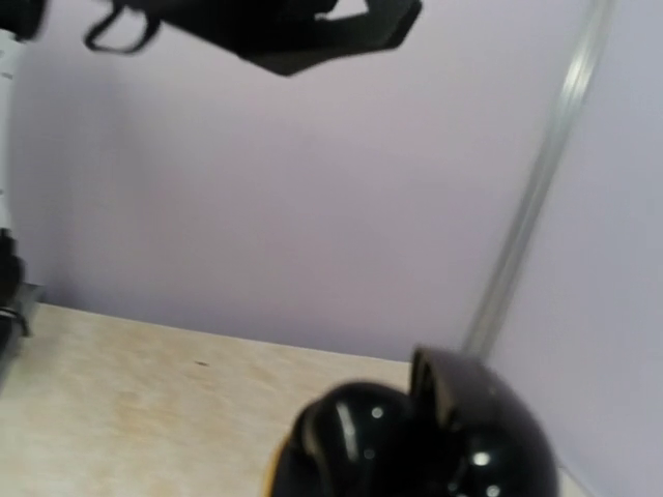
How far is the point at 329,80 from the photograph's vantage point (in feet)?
2.374

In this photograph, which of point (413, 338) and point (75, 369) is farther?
point (413, 338)

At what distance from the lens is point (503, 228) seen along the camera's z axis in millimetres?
904

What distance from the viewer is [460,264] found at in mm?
902

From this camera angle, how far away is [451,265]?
896mm

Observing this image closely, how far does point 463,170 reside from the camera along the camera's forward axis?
0.839 m

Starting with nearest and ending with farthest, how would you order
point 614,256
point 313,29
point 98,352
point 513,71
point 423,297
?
point 313,29 < point 98,352 < point 614,256 < point 513,71 < point 423,297

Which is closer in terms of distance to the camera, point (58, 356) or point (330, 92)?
point (58, 356)

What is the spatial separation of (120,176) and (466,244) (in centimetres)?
56.6

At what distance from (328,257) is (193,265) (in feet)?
0.683

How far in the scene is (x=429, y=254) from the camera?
2.872ft

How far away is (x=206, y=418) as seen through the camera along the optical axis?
21.83 inches

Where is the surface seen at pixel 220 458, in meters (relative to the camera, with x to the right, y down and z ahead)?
(-0.106, 0.209, 0.501)

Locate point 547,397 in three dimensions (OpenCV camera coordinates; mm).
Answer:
(349, 234, 781)

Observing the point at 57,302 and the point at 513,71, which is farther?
the point at 513,71

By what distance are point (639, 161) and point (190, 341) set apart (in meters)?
0.694

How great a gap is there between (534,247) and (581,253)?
111 mm

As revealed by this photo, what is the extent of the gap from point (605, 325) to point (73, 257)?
0.769 m

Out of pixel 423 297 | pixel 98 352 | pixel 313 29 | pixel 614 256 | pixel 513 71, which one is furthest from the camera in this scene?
pixel 423 297

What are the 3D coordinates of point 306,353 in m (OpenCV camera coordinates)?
(-0.030, 0.157, 0.782)

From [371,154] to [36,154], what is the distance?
474mm

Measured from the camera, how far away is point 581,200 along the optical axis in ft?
2.612

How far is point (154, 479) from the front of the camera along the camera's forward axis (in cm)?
44.2
